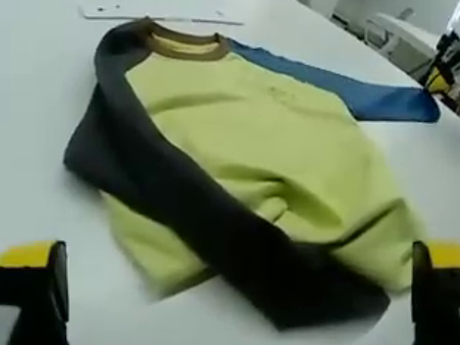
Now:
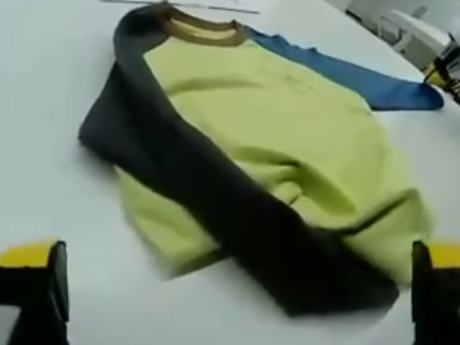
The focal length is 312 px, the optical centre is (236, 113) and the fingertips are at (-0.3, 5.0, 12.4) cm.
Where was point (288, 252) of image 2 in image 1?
[272, 269]
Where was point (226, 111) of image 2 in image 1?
[208, 127]
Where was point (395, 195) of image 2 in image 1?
[382, 205]
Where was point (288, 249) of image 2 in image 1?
[272, 266]
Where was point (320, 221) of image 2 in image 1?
[306, 236]
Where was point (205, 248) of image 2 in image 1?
[193, 269]
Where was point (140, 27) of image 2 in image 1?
[122, 45]
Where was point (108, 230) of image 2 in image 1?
[98, 253]
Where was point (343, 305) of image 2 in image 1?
[331, 318]
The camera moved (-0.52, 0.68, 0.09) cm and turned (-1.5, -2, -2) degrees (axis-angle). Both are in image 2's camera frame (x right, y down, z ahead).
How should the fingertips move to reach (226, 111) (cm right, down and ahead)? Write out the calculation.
Match in image 1: (208, 127)
Lens distortion: small
Corrected for the turn = (208, 127) rotated by (1.5, 2, 2) degrees = (219, 118)
Shift in x = 219 - 226 = -7 px, too small to triangulate
Depth ≈ 27.0 cm
Right of the camera = (x - centre x) · depth / focal length = (226 - 236) · 27.0 / 312 = -0.9 cm
Down from the camera = (y - centre y) · depth / focal length = (111 - 113) · 27.0 / 312 = -0.2 cm
From the fingertips = (right, down, depth) - fingertips = (-0.9, -0.2, 27.0) - (-0.3, 5.0, 12.4) = (-0.6, -5.2, 14.6) cm
Between the fingers? no
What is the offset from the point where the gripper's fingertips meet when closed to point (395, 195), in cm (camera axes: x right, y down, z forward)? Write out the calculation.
Match in image 1: (382, 205)
Lens distortion: too large to triangulate
Depth ≈ 19.5 cm
Right of the camera ≈ 11.4 cm
Down from the camera ≈ 5.8 cm
From the fingertips = (right, down, depth) - fingertips = (11.4, 5.8, 19.5) - (-0.3, 5.0, 12.4) = (11.7, 0.8, 7.1) cm
Between the fingers? no
